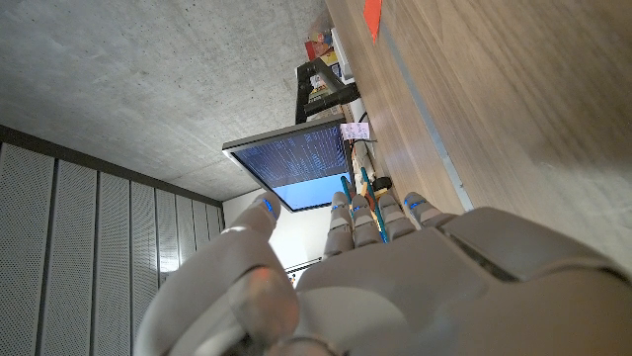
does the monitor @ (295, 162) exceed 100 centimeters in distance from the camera No
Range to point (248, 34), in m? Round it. 0.95 meters
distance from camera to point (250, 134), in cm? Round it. 154 centimeters
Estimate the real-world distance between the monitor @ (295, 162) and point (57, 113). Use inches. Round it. 49 inches
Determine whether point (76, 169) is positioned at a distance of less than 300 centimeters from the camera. Yes
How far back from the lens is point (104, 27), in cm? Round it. 80 centimeters
